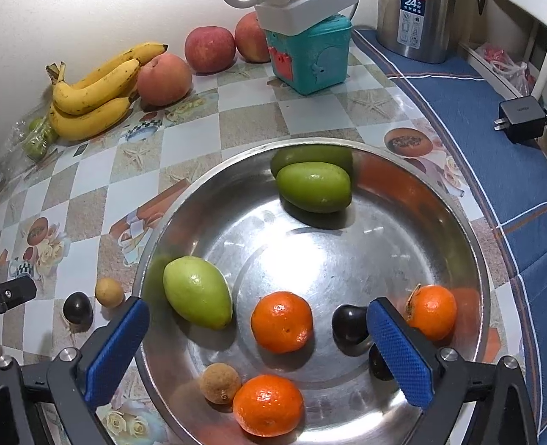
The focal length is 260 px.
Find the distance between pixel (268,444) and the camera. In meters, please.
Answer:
around 0.116 meters
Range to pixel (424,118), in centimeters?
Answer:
around 23.0 centimeters
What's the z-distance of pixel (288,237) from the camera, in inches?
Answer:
around 7.5 inches
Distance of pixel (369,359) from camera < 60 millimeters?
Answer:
no
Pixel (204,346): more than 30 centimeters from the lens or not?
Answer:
no
